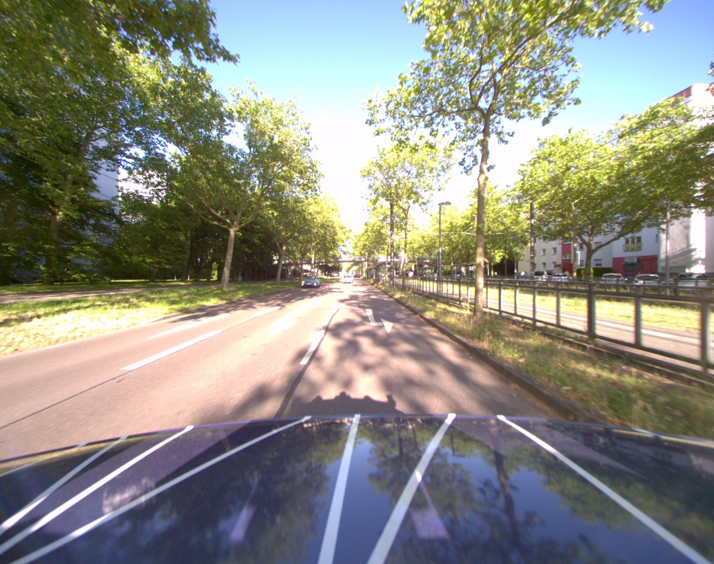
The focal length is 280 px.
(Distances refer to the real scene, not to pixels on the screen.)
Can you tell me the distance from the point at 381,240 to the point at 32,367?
39792mm

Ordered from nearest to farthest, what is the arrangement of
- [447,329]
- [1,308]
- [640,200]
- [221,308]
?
[447,329]
[1,308]
[221,308]
[640,200]

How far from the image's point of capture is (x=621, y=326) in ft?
25.5

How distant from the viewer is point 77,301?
11792 millimetres

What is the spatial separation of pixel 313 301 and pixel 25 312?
1138 centimetres

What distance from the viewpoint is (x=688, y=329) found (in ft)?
24.1

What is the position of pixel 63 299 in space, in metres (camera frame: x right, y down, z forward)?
(-13.58, 0.81, 12.97)

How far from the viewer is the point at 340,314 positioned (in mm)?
11362

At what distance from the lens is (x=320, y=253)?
67.2 meters

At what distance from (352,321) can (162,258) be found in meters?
23.5

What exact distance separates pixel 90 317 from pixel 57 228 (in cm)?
1398

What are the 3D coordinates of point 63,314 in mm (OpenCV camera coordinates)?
(-9556, 1063, 9147)

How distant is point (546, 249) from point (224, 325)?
64.2 metres

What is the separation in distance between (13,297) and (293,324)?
14.3m

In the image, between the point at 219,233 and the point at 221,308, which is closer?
the point at 221,308

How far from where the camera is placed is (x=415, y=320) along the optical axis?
9560mm

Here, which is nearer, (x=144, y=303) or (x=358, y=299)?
(x=144, y=303)

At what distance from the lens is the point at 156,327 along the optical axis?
9439mm

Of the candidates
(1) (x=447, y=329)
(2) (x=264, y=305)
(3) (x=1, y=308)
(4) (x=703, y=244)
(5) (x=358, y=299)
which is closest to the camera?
(1) (x=447, y=329)

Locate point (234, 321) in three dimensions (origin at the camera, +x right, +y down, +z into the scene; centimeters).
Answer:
(-454, 145, 1043)

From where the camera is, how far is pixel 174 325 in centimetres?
975

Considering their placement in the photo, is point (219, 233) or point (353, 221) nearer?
point (219, 233)

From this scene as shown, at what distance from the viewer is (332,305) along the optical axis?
48.1 feet
